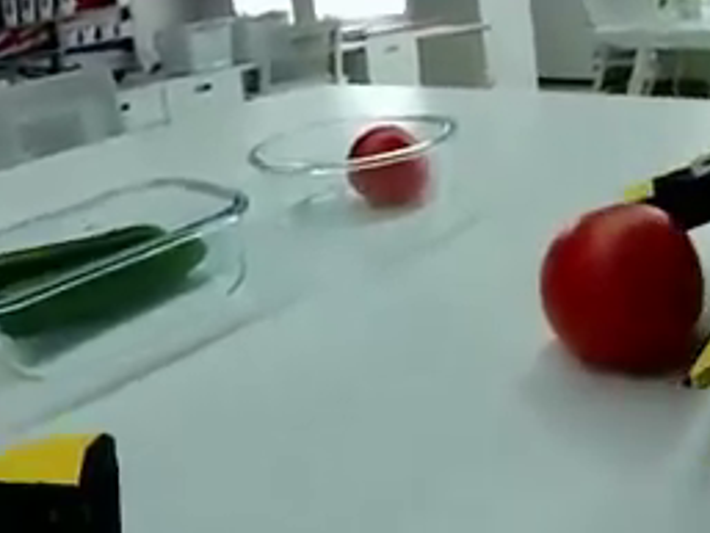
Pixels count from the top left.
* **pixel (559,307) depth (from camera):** 24 centimeters
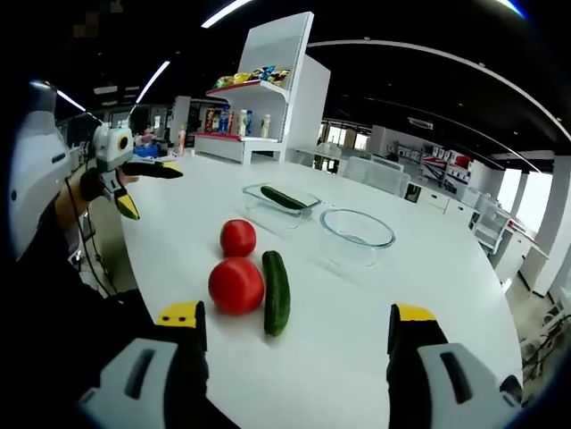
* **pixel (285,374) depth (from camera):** 15 centimeters
